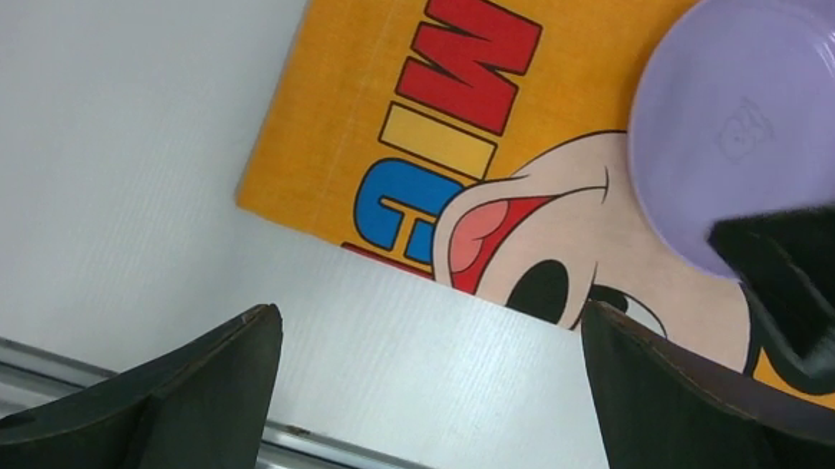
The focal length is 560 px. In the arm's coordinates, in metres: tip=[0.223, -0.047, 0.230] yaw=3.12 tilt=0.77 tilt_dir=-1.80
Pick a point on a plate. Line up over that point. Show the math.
Plate: pixel (755, 114)
Where the gripper would land: (367, 233)
Error right in the picture ≈ 0.270 m
Error up in the picture ≈ 0.079 m
Picture right, in the arm's axes = (cos(yaw), sin(yaw)) = (cos(3.12), sin(3.12)) = (-1.000, 0.022)
Picture up, in the arm's axes = (-sin(yaw), cos(yaw)) = (-0.022, -1.000)
Move = error right × picture right + error up × picture up = 0.270 × (-1.000, 0.022) + 0.079 × (-0.022, -1.000) = (-0.272, -0.073) m
Goal = tip + move = (0.223, -0.047) + (-0.272, -0.073) = (-0.049, -0.120) m
Length of the move = √((-0.272)² + (-0.073)²) = 0.282 m
Lined up already (within 0.02 m)? 0.282 ≥ 0.02, so no
